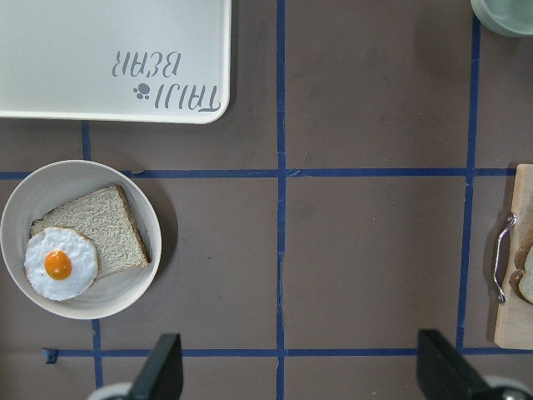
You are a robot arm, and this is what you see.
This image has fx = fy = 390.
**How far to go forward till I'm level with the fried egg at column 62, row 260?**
I'd say 30.7 cm.

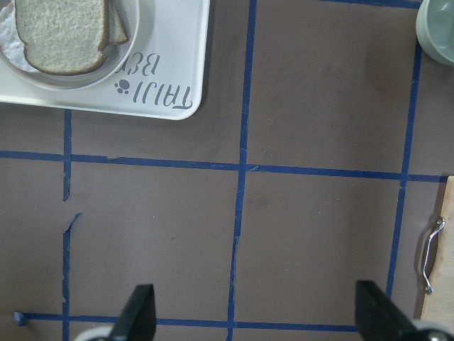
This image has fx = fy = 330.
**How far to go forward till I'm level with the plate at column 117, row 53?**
I'd say 30.2 cm.

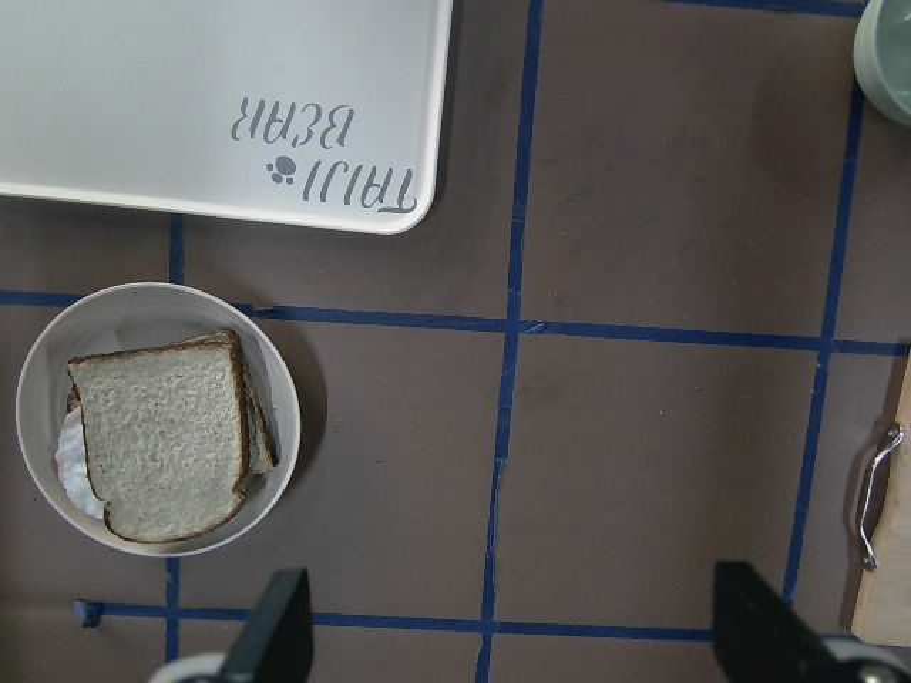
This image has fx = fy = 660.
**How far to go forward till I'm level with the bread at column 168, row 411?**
I'd say 29.9 cm.

